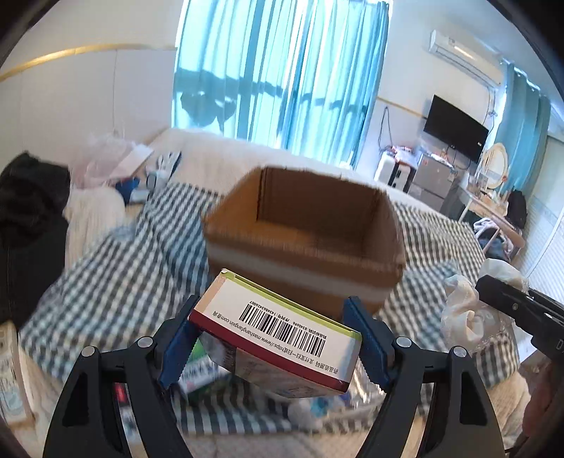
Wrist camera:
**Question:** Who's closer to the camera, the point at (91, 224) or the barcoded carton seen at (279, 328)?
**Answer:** barcoded carton seen at (279, 328)

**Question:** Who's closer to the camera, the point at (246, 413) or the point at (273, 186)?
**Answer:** point at (246, 413)

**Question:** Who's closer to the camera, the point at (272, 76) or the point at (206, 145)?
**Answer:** point at (206, 145)

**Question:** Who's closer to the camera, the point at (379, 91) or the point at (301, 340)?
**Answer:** point at (301, 340)

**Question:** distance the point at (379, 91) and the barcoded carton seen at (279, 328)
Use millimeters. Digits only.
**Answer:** 2378

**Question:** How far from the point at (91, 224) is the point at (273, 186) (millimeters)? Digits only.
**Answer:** 409

